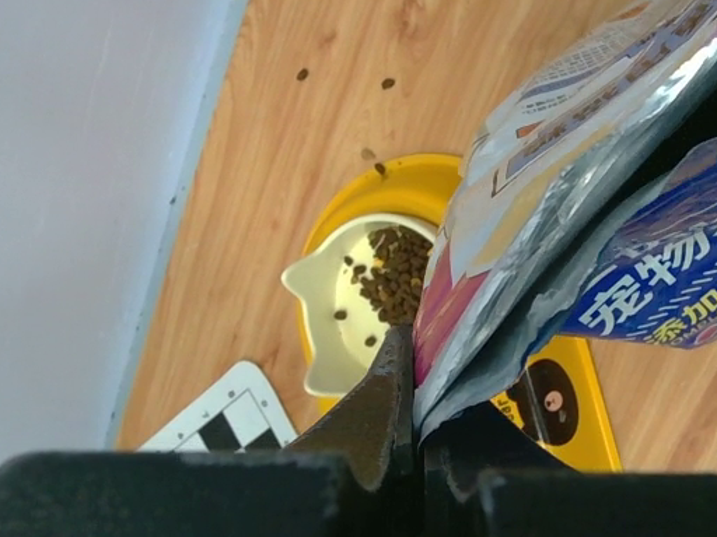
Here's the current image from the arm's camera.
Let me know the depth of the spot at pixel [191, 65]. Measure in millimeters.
524 mm
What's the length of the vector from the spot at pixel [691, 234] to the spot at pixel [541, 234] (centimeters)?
8.6 cm
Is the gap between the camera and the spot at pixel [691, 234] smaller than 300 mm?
Yep
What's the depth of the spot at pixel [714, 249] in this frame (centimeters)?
15.2 cm
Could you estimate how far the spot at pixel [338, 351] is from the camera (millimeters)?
427 mm
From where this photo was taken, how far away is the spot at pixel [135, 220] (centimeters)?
54.8 cm
